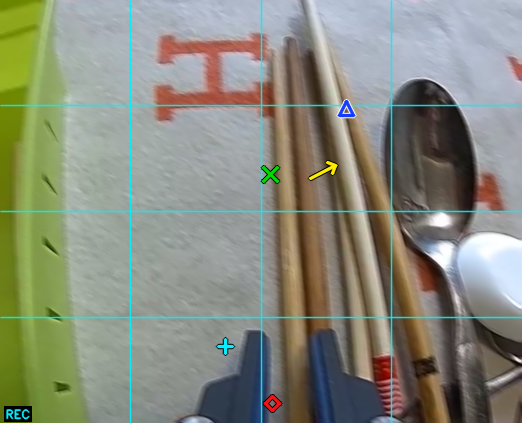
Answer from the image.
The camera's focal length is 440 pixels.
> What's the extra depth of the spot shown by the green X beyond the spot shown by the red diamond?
1.1 inches
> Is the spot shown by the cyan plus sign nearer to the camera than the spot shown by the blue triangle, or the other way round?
the spot shown by the cyan plus sign
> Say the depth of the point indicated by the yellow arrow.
5.9 inches
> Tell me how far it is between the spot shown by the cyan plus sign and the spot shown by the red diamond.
0.9 inches
